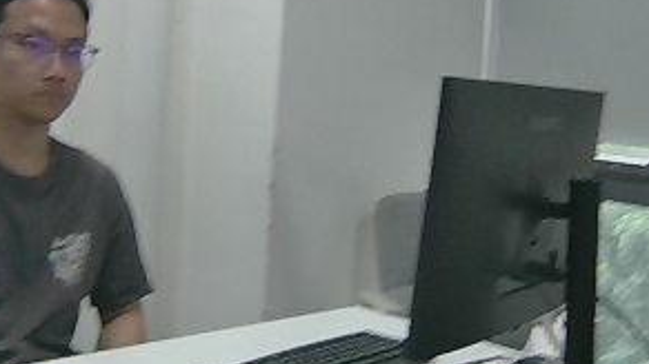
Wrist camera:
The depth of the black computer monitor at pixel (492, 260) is 1.241 m.
